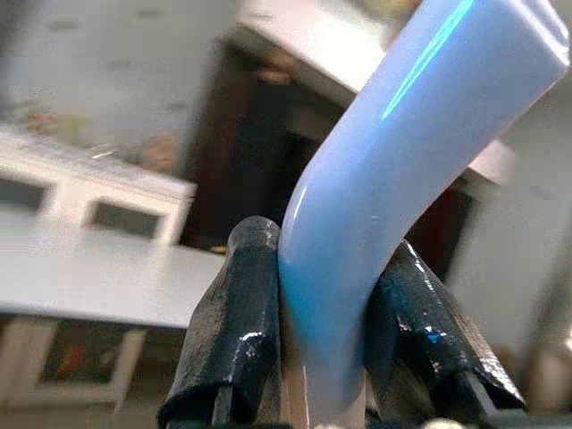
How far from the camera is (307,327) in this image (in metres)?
0.070

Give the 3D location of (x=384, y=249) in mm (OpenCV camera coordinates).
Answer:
(17, 7, 65)

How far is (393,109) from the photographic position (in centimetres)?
6.0

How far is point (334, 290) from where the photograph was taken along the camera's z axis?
0.066 m

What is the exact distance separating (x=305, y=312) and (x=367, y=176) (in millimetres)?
28

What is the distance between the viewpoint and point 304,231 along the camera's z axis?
6.6 centimetres

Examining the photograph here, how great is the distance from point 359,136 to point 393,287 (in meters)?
0.026

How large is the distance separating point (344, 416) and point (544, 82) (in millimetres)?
76

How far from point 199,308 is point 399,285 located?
3.4 centimetres

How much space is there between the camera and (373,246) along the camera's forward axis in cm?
6.4

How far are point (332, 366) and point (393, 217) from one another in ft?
0.108

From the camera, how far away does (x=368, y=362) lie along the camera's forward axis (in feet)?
0.227

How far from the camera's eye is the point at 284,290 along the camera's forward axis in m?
0.071

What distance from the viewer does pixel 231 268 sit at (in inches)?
2.61

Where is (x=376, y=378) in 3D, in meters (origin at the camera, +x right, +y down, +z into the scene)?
(0.016, 0.030, 0.065)

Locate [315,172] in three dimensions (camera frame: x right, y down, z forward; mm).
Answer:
(5, -7, 67)

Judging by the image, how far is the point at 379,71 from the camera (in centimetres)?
6.5
